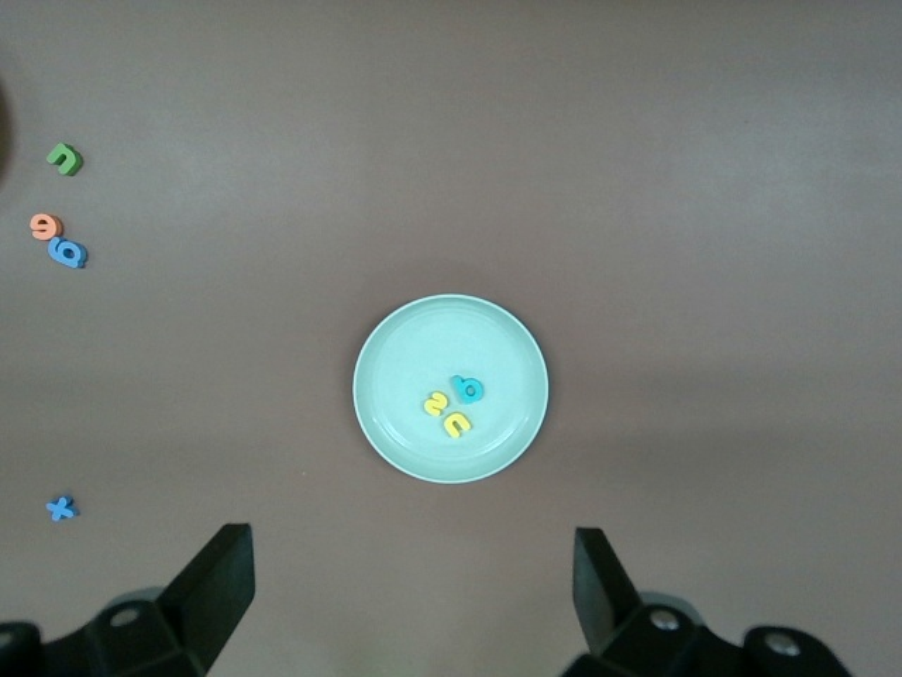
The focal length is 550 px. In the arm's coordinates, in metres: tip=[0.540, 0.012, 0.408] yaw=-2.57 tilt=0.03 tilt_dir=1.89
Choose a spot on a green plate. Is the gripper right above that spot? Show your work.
Green plate: pixel (402, 353)
Where the gripper would land: (442, 342)
Error right in the image ≈ -0.043 m
Error up in the image ≈ -0.011 m
Image right, in the arm's axes = (cos(yaw), sin(yaw)) = (cos(-2.57), sin(-2.57)) = (-0.841, -0.541)
Image up, in the arm's axes = (-sin(yaw), cos(yaw)) = (0.541, -0.841)
Move = error right · image right + error up · image up = -0.043 · (-0.841, -0.541) + (-0.011) · (0.541, -0.841) = (0.030, 0.033) m
New position = tip + move = (0.540, 0.012) + (0.030, 0.033) = (0.570, 0.045) m
Distance to move = √(0.030² + 0.033²) = 0.045 m
Lined up (within 0.02 m)? 0.045 ≥ 0.02, so no
